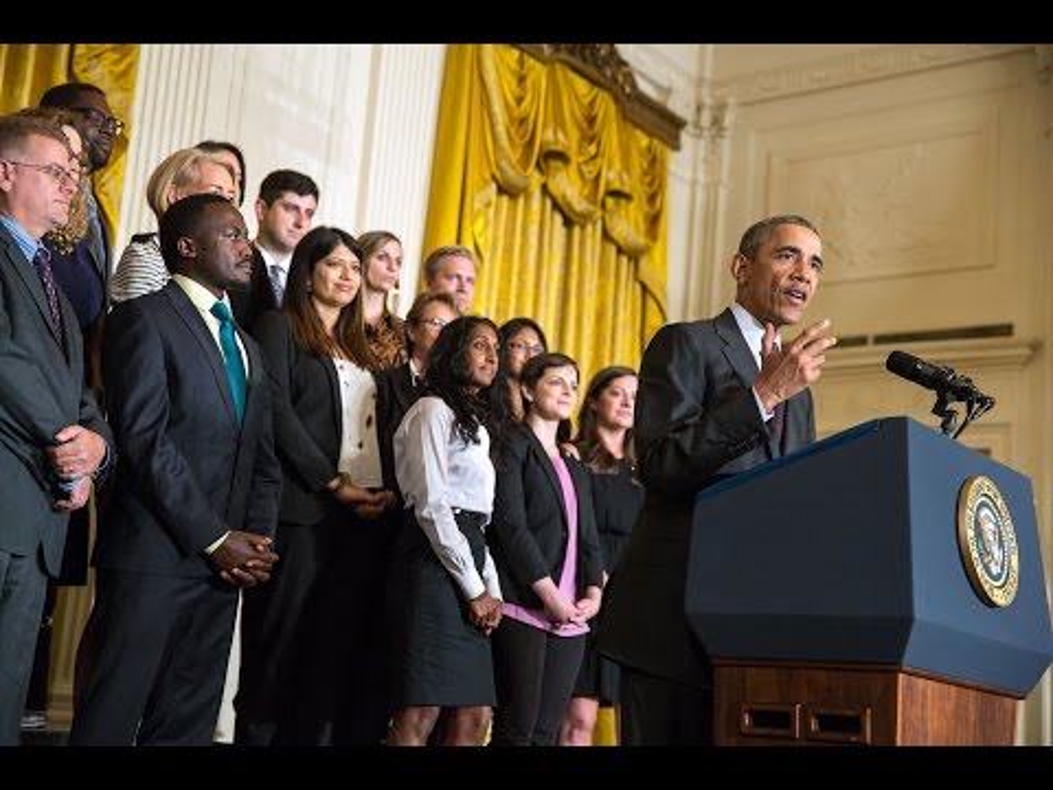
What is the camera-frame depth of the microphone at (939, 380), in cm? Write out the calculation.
Edges: (894, 350), (993, 404)
Real size across the view ≈ 18.1 cm
Size in pixels = √((993 - 894)² + (404 - 350)²) = 113 px
Focal length ≈ 1370 px
Distance from the camera = focal length · real size / size in pixels = 1370 · 18.1 / 113 = 219.4 cm
